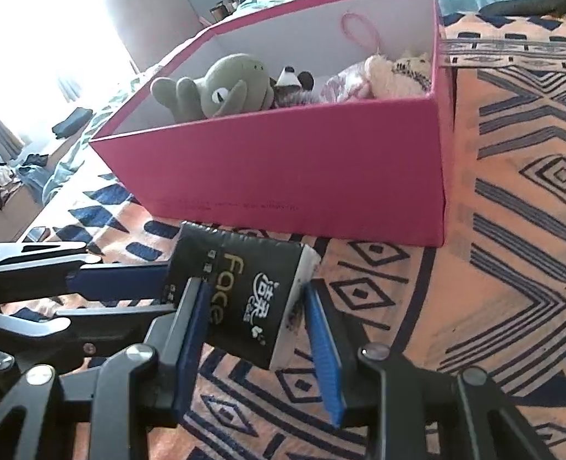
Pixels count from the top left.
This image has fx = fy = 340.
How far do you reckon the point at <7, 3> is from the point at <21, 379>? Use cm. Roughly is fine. About 271 centimeters apart.
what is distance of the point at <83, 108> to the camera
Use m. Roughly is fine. That's 1.96 meters.
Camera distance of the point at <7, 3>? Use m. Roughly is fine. Maybe 1.33 meters.
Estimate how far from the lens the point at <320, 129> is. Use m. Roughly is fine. It's 0.16 meters away.
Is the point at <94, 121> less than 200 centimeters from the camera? Yes.
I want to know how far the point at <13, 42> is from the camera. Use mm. 1493 millimeters from the camera.
